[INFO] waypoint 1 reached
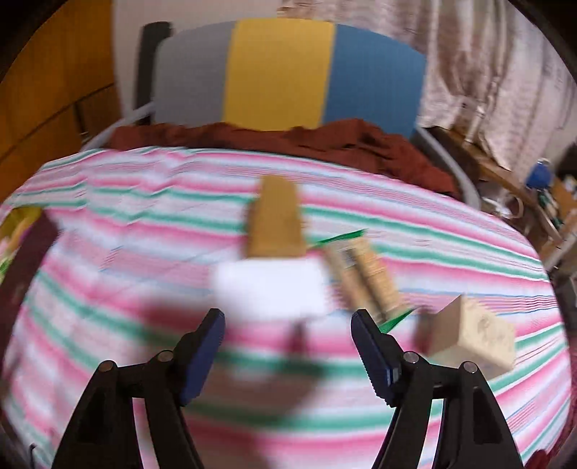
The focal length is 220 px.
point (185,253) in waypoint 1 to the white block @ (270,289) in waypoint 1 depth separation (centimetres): 3.1
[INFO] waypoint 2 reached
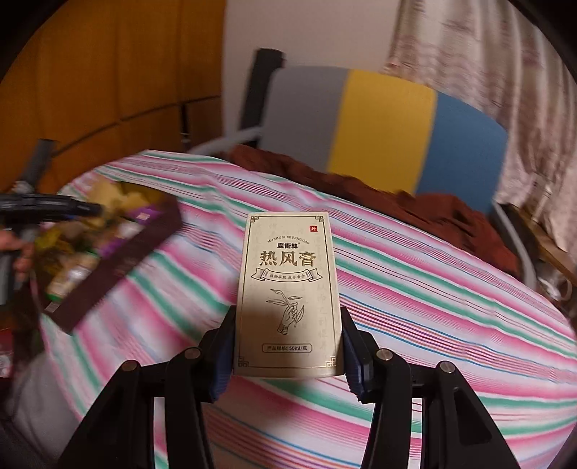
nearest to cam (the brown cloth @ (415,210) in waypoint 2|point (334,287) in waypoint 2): point (334,287) in waypoint 2
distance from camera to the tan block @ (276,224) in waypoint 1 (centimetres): 18.7
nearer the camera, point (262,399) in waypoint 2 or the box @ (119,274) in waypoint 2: point (262,399) in waypoint 2
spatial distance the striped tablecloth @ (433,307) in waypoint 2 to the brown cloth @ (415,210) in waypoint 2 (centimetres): 30.7
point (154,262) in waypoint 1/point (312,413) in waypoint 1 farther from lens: point (154,262) in waypoint 1
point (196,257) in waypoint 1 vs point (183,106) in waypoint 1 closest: point (196,257) in waypoint 1
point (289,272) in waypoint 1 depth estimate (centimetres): 18.7
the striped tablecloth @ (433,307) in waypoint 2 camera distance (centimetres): 25.0
